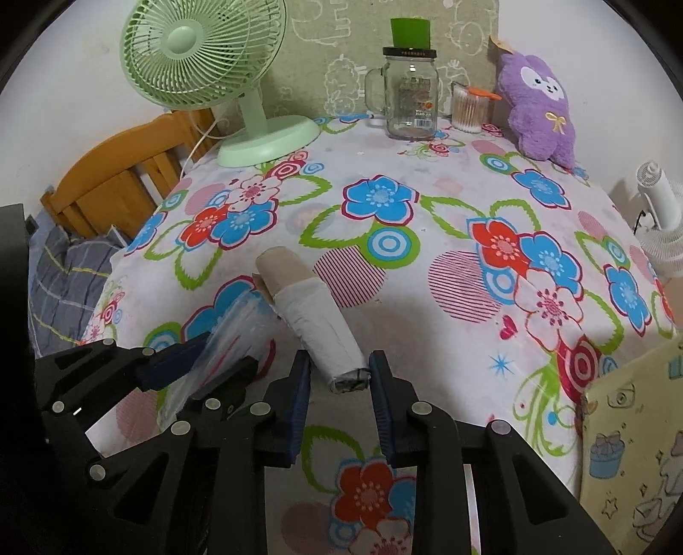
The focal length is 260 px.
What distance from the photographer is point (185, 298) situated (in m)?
0.20

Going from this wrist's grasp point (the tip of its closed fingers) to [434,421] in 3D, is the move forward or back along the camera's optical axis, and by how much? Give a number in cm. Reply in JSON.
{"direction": "back", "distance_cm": 6.0}

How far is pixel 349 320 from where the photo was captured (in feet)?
0.56

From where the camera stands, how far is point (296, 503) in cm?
10.8

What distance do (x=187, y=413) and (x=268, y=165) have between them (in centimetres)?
31.9

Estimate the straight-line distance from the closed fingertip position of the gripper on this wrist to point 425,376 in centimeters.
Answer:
5.2

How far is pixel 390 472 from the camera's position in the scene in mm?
114

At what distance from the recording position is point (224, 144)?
13.97 inches

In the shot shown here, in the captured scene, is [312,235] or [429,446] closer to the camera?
[429,446]

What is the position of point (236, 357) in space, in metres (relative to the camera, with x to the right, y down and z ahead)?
(-0.058, 0.037, 0.138)

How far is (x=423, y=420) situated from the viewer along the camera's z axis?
70 mm

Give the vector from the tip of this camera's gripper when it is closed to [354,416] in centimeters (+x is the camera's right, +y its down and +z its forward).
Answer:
(0.7, 3.2, 0.5)

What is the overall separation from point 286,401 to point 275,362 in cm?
8.0

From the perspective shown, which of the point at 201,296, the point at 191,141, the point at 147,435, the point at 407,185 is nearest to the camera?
the point at 147,435

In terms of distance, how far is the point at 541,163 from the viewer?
0.28 metres

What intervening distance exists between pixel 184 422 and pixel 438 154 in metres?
0.36

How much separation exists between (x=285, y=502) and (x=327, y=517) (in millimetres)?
24

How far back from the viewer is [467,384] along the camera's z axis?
135 mm

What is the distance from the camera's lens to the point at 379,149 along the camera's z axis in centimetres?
30.8

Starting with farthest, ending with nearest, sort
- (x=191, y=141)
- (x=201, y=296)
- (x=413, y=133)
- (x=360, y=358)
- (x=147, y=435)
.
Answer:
(x=191, y=141) → (x=413, y=133) → (x=201, y=296) → (x=147, y=435) → (x=360, y=358)

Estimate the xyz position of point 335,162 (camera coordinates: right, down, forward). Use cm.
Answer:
(-0.5, -16.0, 29.6)

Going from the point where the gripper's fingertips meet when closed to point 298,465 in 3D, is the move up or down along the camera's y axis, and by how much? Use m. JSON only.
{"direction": "down", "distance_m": 0.058}

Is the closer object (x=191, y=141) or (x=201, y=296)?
(x=201, y=296)

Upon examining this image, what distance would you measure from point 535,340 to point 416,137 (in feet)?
0.99

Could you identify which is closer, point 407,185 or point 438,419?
point 438,419

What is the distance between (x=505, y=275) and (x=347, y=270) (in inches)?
4.87

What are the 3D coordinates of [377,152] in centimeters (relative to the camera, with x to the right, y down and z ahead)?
(5.0, -18.1, 30.2)
